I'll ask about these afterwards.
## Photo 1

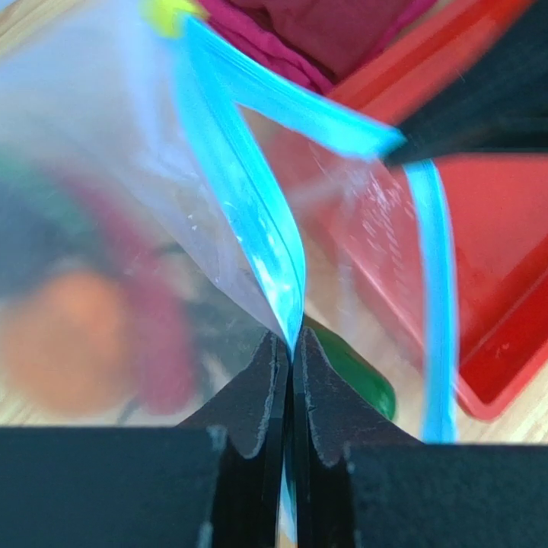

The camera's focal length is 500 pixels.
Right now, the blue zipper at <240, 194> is 49 mm from the gripper tips.
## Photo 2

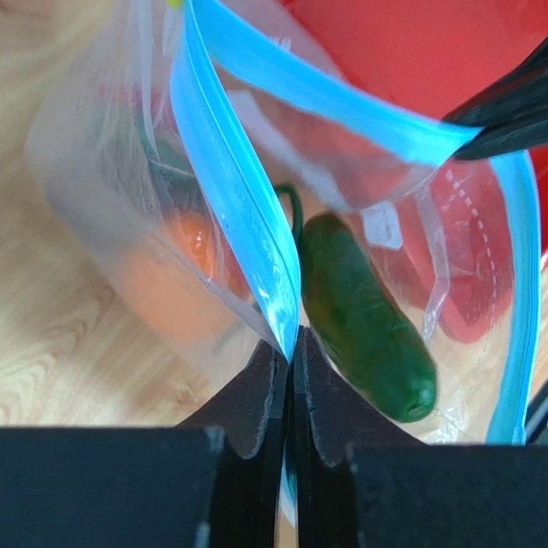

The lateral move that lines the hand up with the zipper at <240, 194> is 12 mm left.
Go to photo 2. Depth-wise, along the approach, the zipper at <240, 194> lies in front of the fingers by 9 mm.
